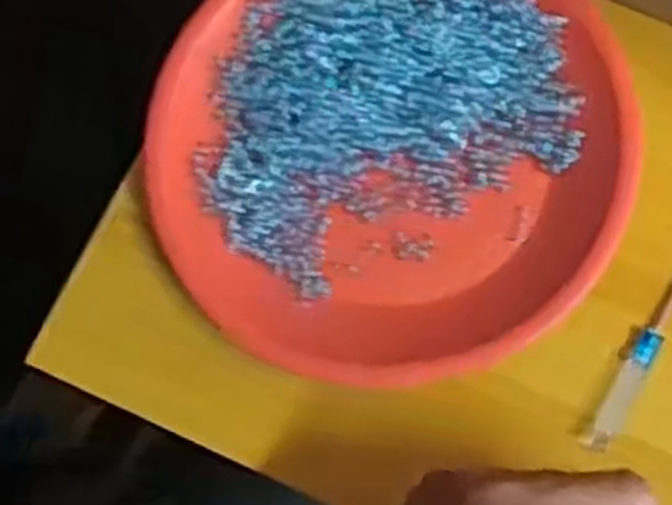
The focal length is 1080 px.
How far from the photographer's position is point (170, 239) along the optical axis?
1.503 feet

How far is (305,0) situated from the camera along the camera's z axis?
0.47 m

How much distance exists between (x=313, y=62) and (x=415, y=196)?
2.75 inches

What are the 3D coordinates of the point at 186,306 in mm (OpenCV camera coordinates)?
(-60, 22, 455)

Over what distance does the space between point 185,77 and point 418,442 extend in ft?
0.59

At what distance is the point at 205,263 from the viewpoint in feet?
1.50

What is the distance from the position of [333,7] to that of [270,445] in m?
0.18

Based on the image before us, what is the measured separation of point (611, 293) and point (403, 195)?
0.10 m

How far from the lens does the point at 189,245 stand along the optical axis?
458 millimetres

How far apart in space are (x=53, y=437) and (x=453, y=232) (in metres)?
0.53

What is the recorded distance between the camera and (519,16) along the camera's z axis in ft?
1.47

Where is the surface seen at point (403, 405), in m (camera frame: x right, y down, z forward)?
(0.028, 0.064, 0.449)

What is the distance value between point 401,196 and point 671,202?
115 mm

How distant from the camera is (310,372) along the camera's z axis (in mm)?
453

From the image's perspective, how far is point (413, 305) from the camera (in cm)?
45.2

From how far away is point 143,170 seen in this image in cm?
46.5

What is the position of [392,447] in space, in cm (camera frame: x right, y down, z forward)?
(2.3, 8.1, 44.6)

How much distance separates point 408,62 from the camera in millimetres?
453
